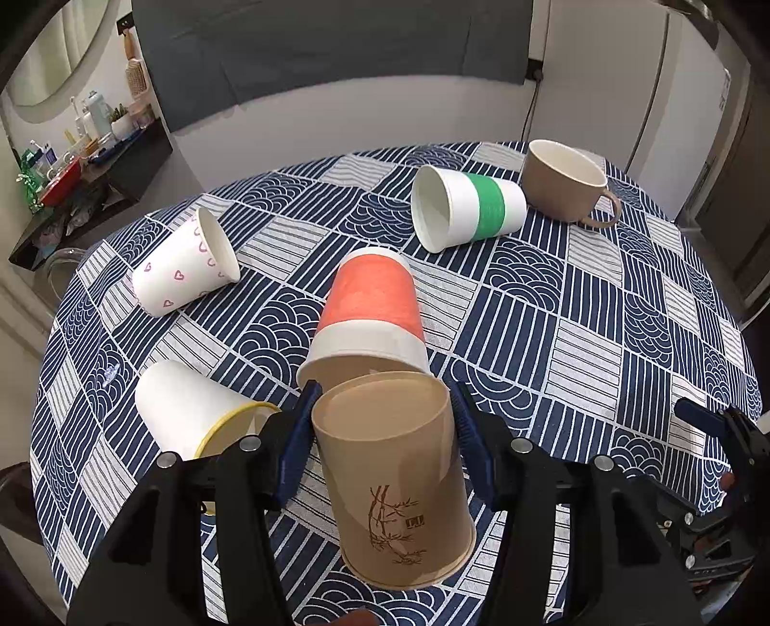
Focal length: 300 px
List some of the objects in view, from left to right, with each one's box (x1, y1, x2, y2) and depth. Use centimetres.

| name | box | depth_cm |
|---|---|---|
| white heart-print cup | [132, 208, 240, 317] | 19.6 |
| orange and white cup | [297, 247, 430, 391] | 14.4 |
| green and white cup | [411, 165, 527, 253] | 20.7 |
| brown ceramic mug | [520, 140, 622, 228] | 24.1 |

